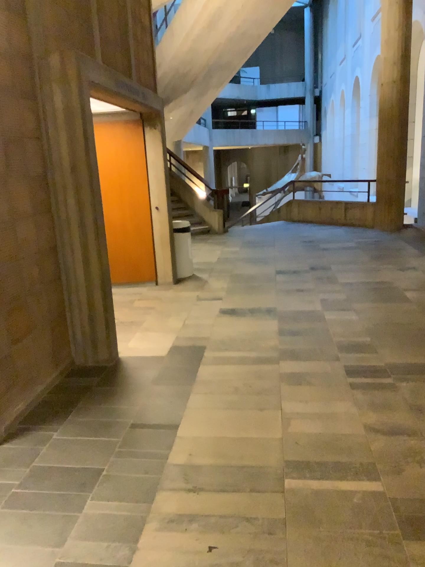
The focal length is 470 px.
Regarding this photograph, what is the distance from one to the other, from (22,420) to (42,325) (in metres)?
0.66

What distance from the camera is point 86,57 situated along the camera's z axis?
3467 mm

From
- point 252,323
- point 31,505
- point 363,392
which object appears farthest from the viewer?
point 252,323

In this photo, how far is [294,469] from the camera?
2.32 m

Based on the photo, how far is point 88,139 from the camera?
10.9 ft

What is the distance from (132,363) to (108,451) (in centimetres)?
116

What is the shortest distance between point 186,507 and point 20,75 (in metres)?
2.73

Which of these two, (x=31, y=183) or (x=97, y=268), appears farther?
(x=97, y=268)

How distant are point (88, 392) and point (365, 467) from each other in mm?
1843

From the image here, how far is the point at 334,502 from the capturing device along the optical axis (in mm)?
2080

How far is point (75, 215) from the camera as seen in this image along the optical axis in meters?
3.41

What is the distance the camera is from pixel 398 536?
1902mm

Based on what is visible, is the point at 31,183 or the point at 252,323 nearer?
the point at 31,183

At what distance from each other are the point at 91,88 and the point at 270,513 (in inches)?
126

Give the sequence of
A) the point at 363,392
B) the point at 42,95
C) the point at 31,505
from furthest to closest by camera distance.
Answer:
the point at 42,95, the point at 363,392, the point at 31,505

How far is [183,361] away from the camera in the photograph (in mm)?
3666

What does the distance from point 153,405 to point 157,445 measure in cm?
45

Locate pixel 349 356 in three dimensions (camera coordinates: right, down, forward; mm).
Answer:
(1046, 600, 3584)

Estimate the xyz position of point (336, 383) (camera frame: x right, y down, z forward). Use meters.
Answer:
(0.84, 0.71, 3.17)

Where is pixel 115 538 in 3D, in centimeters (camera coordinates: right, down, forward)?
(-40, 108, 197)

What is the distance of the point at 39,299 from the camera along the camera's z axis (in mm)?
3238

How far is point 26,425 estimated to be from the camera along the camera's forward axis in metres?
2.83

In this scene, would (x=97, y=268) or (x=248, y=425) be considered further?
(x=97, y=268)
